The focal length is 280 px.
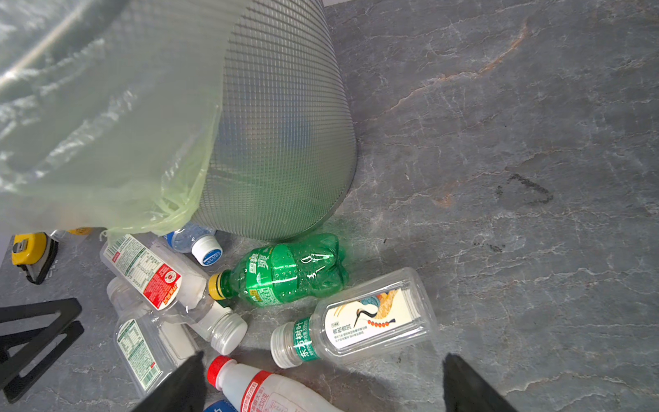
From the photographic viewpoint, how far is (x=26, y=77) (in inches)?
3.06

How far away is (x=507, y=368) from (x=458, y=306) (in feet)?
0.200

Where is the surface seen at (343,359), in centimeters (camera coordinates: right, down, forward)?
(1.2, 12.8, 24.4)

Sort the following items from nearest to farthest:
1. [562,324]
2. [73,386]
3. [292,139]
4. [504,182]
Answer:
[292,139] < [562,324] < [504,182] < [73,386]

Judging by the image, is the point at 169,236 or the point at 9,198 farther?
the point at 169,236

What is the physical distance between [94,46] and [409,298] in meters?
0.231

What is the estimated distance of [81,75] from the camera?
3.27 inches

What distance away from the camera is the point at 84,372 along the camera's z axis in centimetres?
38.6

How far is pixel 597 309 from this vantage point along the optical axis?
24.8cm

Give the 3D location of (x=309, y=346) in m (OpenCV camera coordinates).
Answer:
(-0.020, 0.128, 0.265)

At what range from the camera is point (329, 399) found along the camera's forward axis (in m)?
0.287

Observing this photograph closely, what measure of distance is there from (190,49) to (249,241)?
0.960 feet

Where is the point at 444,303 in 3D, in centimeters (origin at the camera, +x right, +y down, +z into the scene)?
(11.6, 9.3, 28.2)

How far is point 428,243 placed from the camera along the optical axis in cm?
30.3

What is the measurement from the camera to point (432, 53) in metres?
0.369

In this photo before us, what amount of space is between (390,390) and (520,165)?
255 millimetres

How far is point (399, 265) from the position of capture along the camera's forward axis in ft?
1.001

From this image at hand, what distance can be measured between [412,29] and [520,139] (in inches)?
7.84

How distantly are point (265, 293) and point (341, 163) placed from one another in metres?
0.150

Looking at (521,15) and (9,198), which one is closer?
(9,198)

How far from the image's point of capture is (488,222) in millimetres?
293

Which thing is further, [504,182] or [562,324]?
[504,182]

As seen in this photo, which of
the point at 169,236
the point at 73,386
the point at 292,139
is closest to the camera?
the point at 292,139
